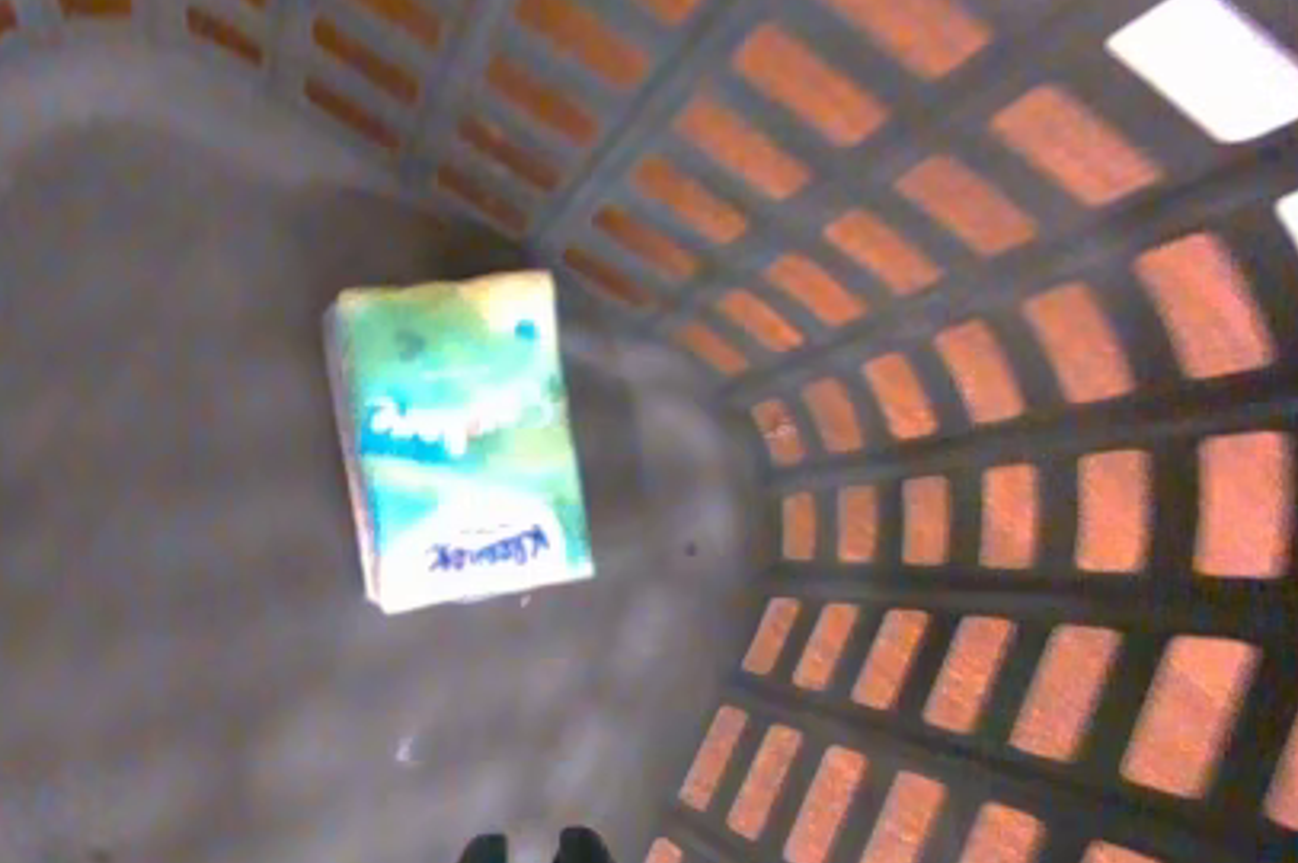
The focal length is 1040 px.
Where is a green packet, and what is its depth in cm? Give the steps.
Position in the image: (445, 356)
Opposite edges: (435, 286), (481, 596)
Size in the image = sqrt((481 - 435)^2 + (596 - 286)^2) = 313 px
Real size: about 6.9 cm
Depth = focal length * real size / size in the image = 1040 * 6.9 / 313 = 22.9 cm
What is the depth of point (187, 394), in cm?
24.7
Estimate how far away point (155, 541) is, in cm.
24.5
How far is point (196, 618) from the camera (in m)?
0.247
